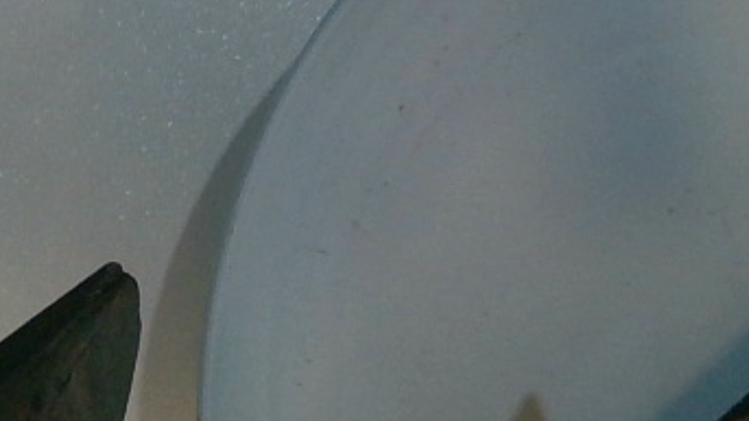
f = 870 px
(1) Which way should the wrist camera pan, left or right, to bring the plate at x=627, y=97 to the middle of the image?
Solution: right
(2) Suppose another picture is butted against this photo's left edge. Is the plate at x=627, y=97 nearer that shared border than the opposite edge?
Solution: no
